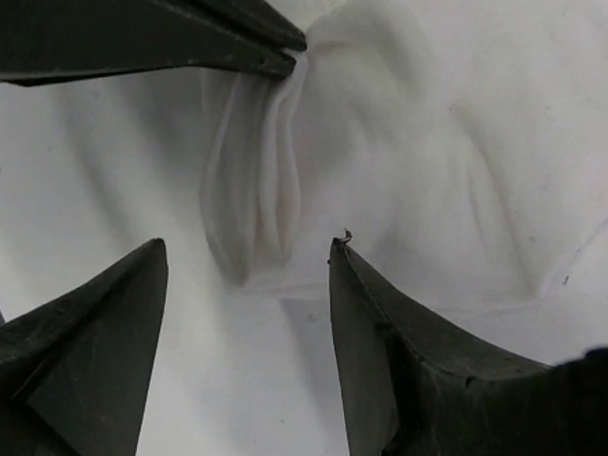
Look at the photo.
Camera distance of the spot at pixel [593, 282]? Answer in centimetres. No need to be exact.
16 cm
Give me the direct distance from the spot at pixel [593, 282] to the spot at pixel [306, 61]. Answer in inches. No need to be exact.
4 in
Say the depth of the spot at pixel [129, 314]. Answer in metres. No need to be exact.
0.11 m
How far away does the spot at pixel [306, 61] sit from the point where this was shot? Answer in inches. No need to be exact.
6 in
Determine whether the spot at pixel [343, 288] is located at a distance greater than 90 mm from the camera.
Yep
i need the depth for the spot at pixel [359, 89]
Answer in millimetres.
163 mm
